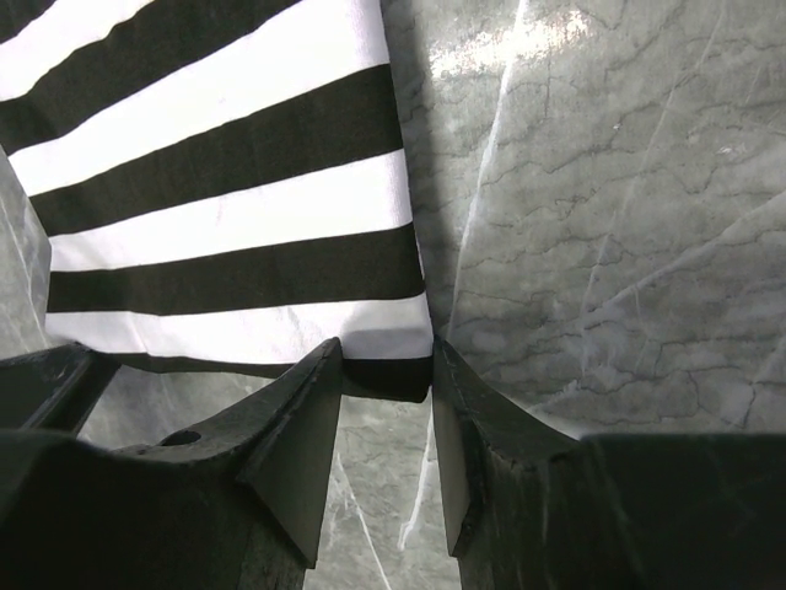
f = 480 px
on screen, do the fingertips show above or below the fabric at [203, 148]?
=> below
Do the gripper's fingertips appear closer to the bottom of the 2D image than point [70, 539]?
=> no
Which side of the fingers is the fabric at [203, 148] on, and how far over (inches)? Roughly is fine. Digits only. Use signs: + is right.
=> -2
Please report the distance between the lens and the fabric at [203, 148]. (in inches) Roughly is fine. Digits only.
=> 6
